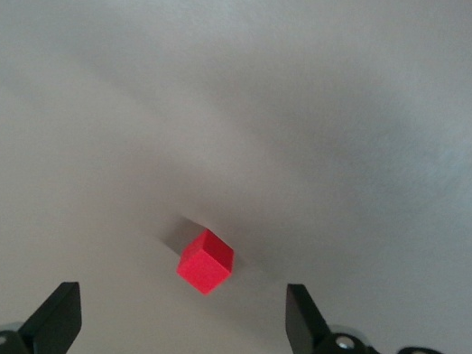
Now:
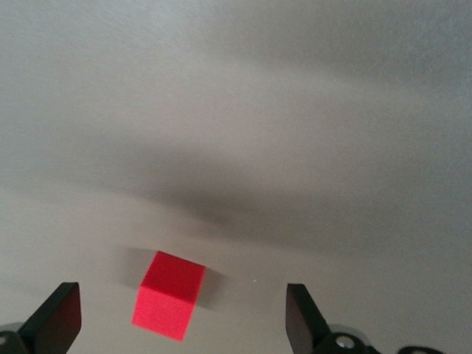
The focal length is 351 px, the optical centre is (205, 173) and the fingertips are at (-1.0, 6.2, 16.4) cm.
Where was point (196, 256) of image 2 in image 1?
[229, 240]
